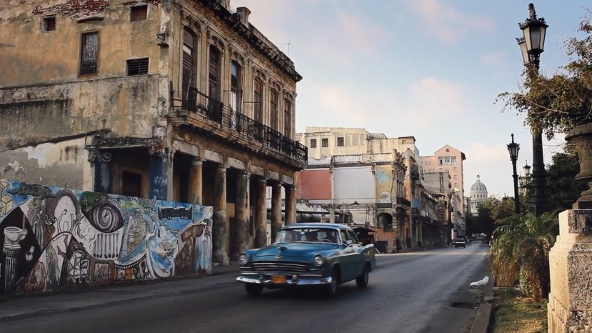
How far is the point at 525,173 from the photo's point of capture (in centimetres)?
2290

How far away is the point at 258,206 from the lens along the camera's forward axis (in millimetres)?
32592

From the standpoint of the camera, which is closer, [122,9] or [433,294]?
[433,294]

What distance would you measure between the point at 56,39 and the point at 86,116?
361 centimetres

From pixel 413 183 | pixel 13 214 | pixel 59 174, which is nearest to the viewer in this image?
pixel 13 214

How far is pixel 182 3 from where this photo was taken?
2271 cm

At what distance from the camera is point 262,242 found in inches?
1239

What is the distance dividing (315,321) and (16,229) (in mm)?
7506

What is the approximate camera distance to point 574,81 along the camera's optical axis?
36.8ft

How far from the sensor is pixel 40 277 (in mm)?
12854

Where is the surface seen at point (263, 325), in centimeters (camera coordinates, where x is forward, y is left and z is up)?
(817, 47, -229)

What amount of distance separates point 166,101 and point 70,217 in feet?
27.5

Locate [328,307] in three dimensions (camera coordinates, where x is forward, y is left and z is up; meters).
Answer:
(10.23, -0.58, -2.55)

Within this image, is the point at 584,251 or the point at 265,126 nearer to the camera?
the point at 584,251

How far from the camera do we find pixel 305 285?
10870mm

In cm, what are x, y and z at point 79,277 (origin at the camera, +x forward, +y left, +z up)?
(1417, 540, -277)

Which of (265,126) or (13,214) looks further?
(265,126)

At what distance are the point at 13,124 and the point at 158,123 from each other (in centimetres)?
674

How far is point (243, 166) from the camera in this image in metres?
28.2

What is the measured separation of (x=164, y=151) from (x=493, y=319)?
1509 cm

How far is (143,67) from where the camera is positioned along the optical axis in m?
22.2

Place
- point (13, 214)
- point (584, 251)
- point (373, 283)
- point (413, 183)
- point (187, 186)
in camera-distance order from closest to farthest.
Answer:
1. point (584, 251)
2. point (13, 214)
3. point (373, 283)
4. point (187, 186)
5. point (413, 183)

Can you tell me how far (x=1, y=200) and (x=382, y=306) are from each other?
8314 mm
